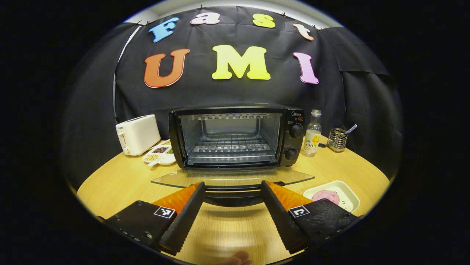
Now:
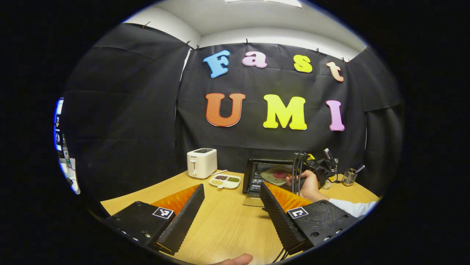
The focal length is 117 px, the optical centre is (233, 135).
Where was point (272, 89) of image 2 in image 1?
[223, 41]
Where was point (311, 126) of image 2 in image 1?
[275, 76]
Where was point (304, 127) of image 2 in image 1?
[267, 77]
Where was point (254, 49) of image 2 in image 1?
[207, 11]
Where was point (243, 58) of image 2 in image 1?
[192, 19]
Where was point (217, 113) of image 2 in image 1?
[156, 74]
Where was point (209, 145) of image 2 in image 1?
[148, 112]
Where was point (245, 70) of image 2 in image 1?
[193, 28]
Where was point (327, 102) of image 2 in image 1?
[295, 54]
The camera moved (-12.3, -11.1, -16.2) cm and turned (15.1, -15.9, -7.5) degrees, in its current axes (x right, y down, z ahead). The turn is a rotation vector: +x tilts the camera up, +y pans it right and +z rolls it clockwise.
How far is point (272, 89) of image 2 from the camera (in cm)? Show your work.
Same point in image 1: (223, 41)
Lens distortion: too large to triangulate
Estimated depth ≈ 79.7 cm
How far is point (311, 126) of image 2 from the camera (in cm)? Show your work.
Same point in image 1: (275, 76)
Lens distortion: too large to triangulate
Estimated depth ≈ 68.8 cm
